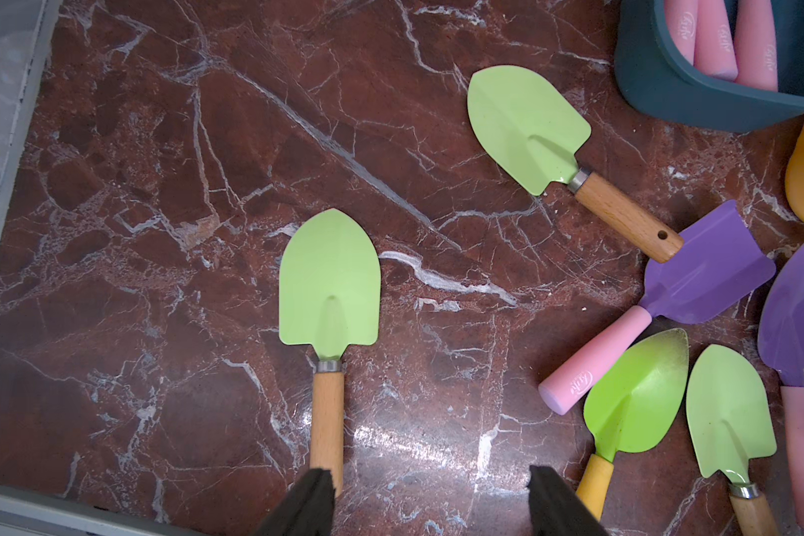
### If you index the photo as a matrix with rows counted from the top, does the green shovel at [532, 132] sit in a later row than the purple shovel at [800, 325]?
no

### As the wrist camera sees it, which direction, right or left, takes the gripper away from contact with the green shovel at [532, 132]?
left

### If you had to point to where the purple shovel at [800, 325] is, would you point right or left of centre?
right

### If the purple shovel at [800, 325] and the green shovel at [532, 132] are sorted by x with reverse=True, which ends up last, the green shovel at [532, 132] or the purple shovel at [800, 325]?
the green shovel

